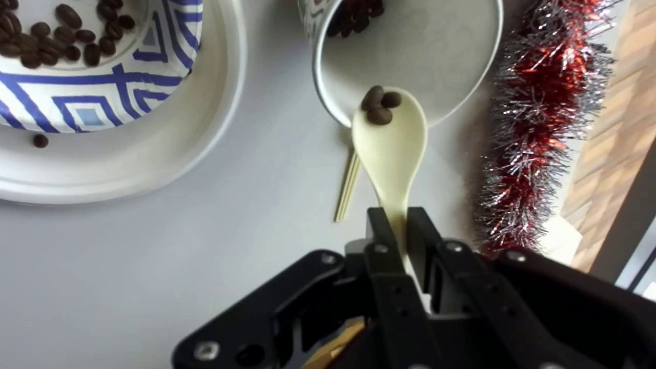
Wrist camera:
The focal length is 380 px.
the white spoon at 391,149 distance from viewpoint = 17.1 cm
measured depth of the spot at pixel 350,138 = 33.5 cm
the spot at pixel 147,348 range from camera = 42.7 cm
the spot at pixel 350,138 to the white spoon at 391,149 straight line = 16.6 cm
distance from the spot at pixel 281,304 to the spot at pixel 147,348 = 41.1 cm
the spot at pixel 285,61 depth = 27.1 cm
